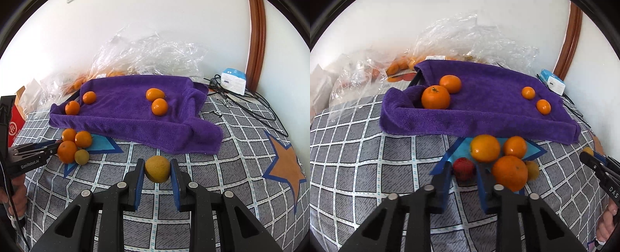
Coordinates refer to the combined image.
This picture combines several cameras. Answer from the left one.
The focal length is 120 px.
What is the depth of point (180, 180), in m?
0.083
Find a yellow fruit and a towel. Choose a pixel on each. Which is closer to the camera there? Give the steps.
Yellow fruit: pixel (158, 171), depth ~ 10.3 cm
Towel: pixel (135, 116), depth ~ 23.4 cm
Compare the depths: 10.3 < 23.4
Closer to the camera: yellow fruit
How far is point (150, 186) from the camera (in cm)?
13.8
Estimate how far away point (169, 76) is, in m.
0.306
